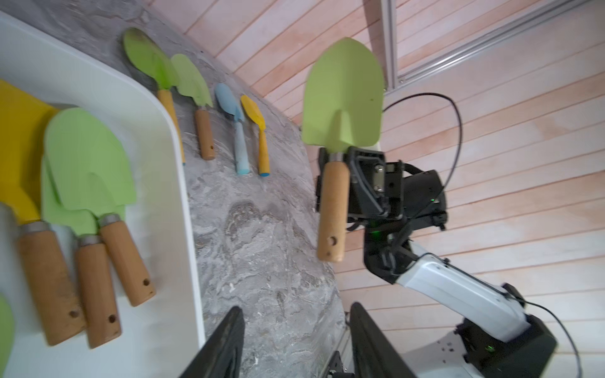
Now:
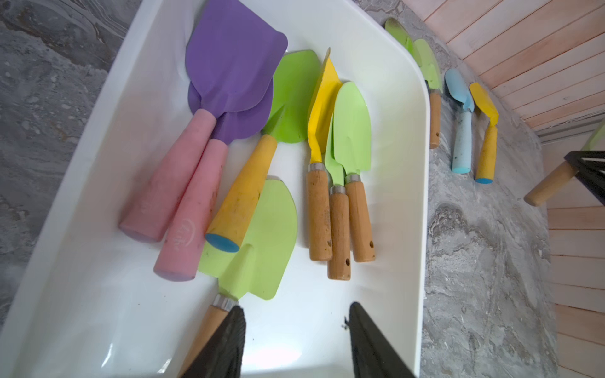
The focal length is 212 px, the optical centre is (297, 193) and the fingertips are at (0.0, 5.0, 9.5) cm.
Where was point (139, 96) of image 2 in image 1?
out of view
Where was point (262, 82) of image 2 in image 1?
out of view
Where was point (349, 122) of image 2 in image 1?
[90, 154]
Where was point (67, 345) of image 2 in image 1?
out of view
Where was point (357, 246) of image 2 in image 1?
[129, 290]
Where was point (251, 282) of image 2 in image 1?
out of view
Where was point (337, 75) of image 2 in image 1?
[40, 100]
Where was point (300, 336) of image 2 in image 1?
out of view
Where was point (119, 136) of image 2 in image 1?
out of view
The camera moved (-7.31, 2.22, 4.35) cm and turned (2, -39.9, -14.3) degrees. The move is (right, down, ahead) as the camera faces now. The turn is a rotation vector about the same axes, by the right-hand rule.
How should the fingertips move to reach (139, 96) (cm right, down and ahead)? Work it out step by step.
Match in image 1: out of view, so can't triangulate
Depth ≈ 11.8 cm
Right of the camera ≈ -8.8 cm
Down from the camera ≈ -5.0 cm
Offset = (right, down, depth) − fingertips = (-8.8, -5.0, 11.8) − (0.0, 5.0, 9.5) = (-8.8, -10.0, 2.3) cm
Between the fingers? no
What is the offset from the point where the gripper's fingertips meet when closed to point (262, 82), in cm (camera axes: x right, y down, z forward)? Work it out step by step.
Match in image 1: out of view, so can't triangulate
Depth ≈ 18.8 cm
Right of the camera ≈ -3.1 cm
Down from the camera ≈ -9.2 cm
Offset = (right, down, depth) − fingertips = (-3.1, -9.2, 18.8) − (0.0, 5.0, 9.5) = (-3.1, -14.2, 9.3) cm
Between the fingers? no
